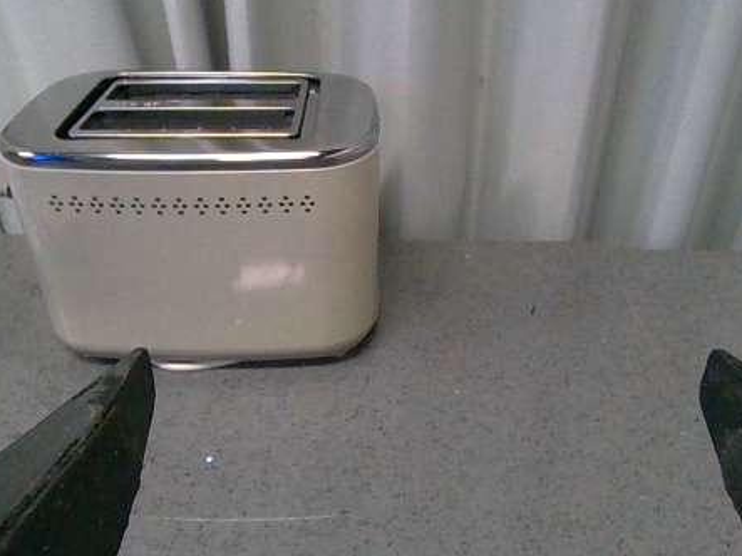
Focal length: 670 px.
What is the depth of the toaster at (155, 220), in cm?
44.7
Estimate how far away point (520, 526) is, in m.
0.391
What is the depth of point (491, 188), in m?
0.686
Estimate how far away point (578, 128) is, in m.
0.603
